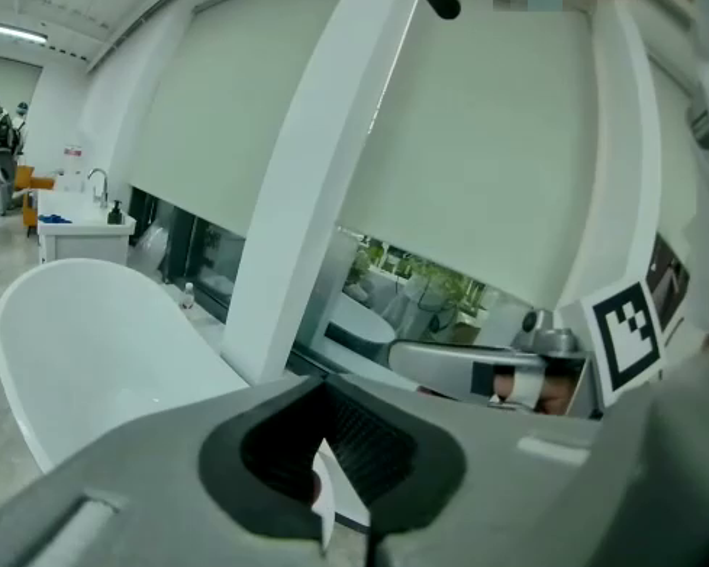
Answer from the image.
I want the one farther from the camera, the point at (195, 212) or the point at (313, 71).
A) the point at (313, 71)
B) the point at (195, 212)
B
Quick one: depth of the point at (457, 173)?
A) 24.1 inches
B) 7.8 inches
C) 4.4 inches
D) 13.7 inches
A
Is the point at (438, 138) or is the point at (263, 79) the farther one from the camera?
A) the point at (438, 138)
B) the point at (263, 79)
B
